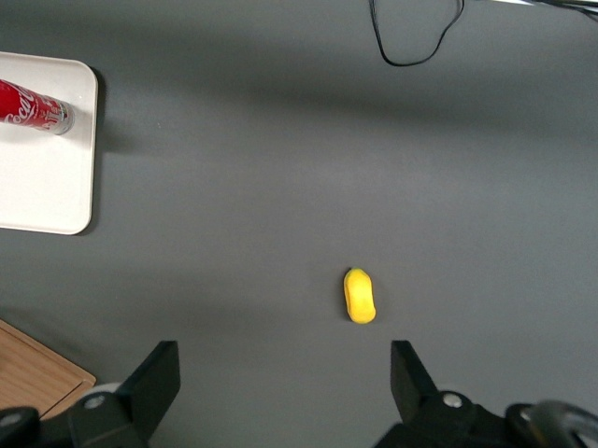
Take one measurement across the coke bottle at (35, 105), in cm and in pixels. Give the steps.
True span ~ 4.7 cm
Opposite edges: (28, 126), (39, 94)
Span in pixels = sqrt((39 - 28)**2 + (126 - 94)**2) = 34 px
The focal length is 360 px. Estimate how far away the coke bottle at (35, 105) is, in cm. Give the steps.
Distance from the camera = focal length * true span / span in pixels = 360 * 4.7 / 34 = 49.8 cm
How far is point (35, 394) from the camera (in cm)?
50.4
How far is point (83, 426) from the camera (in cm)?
9.0
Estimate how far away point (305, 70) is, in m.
0.557
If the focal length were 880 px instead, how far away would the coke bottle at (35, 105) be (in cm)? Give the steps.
Distance from the camera = focal length * true span / span in pixels = 880 * 4.7 / 34 = 121.6 cm
